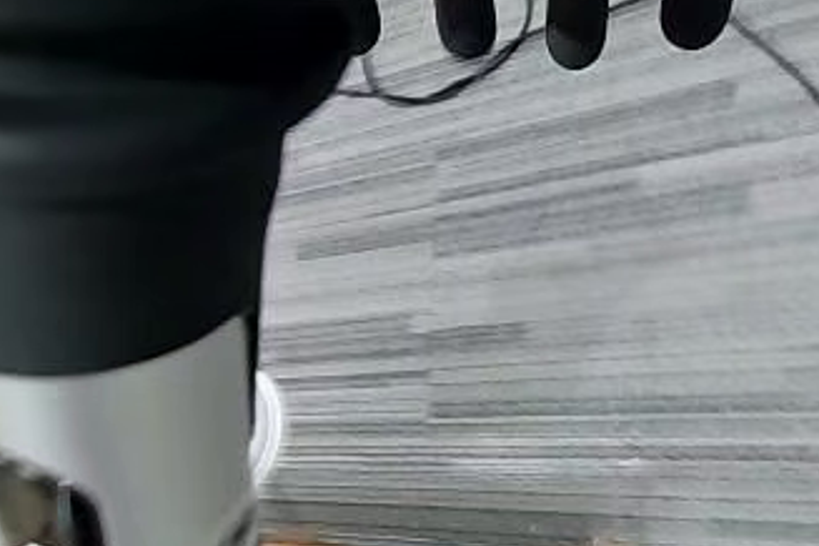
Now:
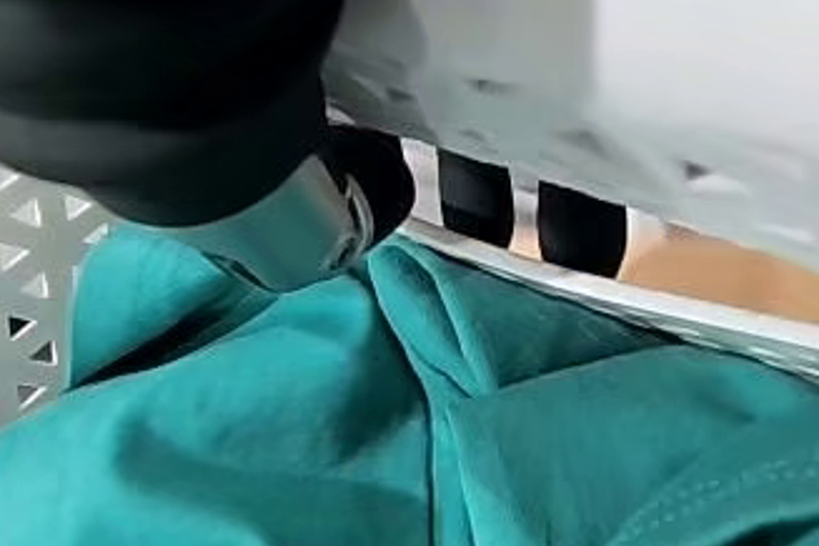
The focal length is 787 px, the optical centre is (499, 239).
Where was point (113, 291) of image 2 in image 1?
out of view
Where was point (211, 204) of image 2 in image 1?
on the gripper
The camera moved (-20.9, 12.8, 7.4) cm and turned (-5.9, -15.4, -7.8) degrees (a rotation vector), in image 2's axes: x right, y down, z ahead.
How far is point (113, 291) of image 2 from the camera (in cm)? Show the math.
Same point in image 1: out of view, so can't triangulate
Depth by eye ≈ 15.8 cm
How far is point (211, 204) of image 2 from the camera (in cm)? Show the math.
Same point in image 1: it moves with the camera, so can't triangulate
Depth by eye ≈ 8.0 cm
